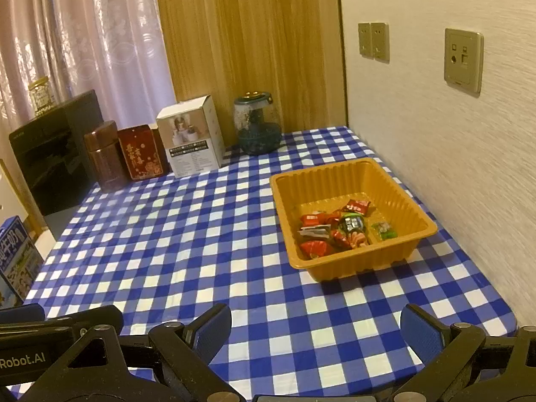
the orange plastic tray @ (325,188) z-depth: 64 cm
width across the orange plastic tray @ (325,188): 22 cm
